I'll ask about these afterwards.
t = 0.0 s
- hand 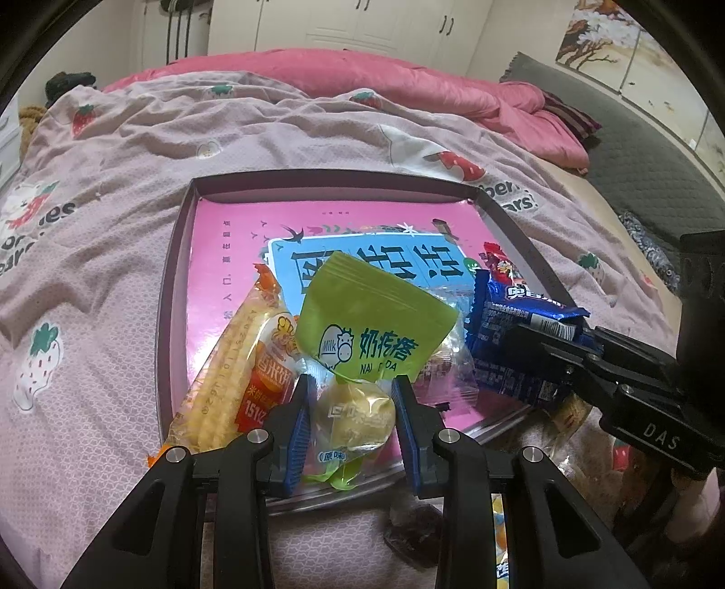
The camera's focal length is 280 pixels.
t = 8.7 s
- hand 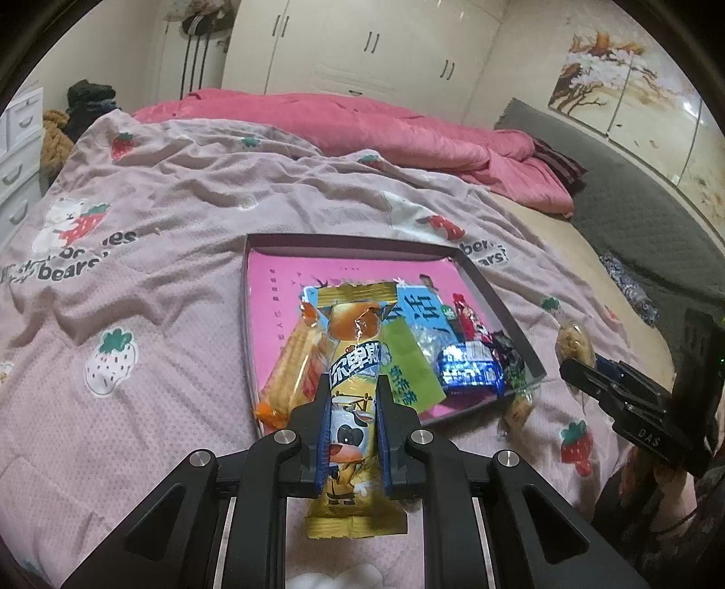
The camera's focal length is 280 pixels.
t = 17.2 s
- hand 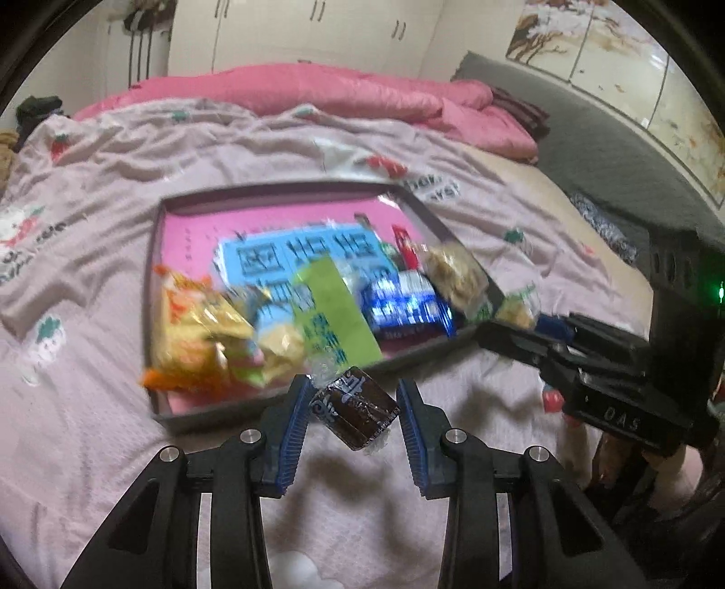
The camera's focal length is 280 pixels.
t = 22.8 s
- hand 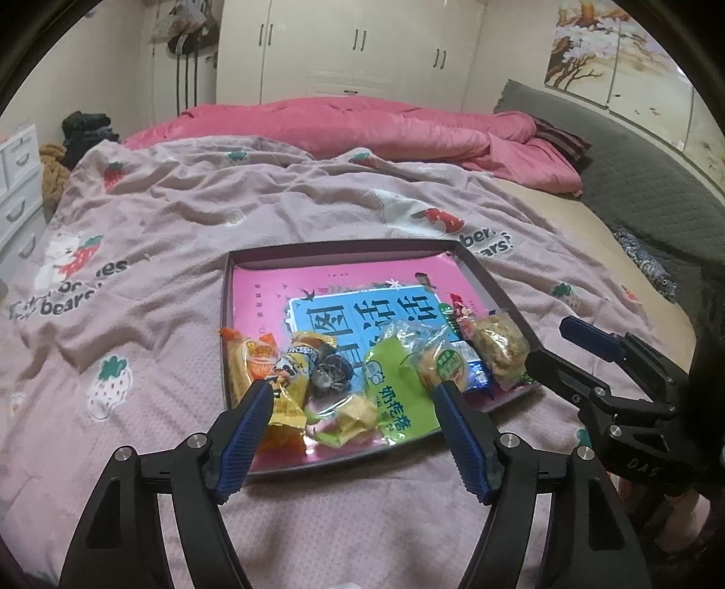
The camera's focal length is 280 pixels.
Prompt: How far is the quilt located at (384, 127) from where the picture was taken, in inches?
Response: about 26.9 in

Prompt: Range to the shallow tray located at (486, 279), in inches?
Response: about 13.2 in

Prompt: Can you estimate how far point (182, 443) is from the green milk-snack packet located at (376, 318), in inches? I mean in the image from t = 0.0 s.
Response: about 3.3 in

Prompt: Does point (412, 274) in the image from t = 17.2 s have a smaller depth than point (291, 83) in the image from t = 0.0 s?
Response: yes

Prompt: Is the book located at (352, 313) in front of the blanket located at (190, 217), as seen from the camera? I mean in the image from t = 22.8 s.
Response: yes

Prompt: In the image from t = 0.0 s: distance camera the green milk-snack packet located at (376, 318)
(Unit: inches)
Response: about 3.9 in

